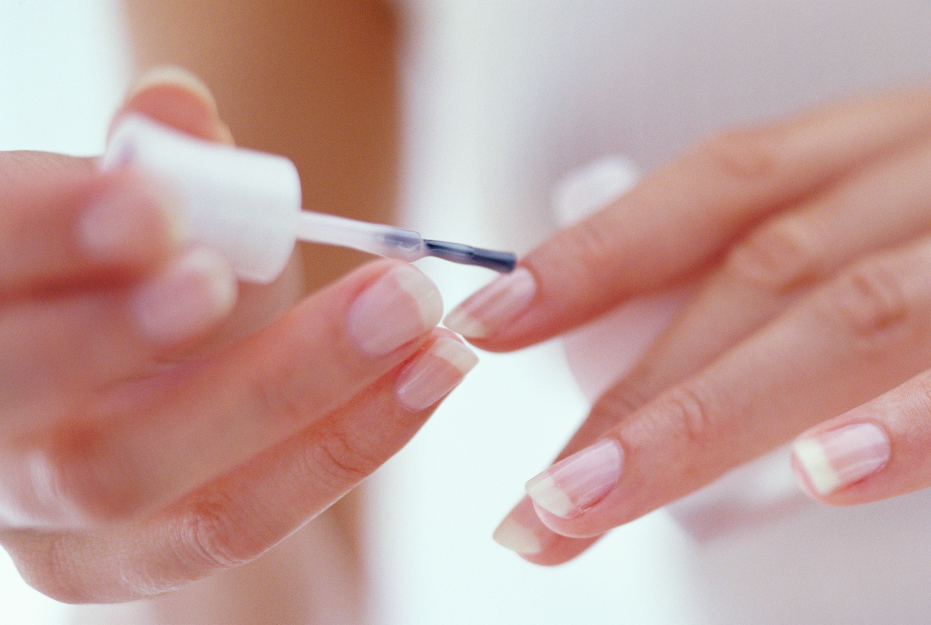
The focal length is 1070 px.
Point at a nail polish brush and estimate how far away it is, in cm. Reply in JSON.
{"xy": [260, 203], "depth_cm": 16.2}
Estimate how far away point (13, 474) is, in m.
0.19
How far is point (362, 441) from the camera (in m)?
0.20
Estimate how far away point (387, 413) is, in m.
0.20
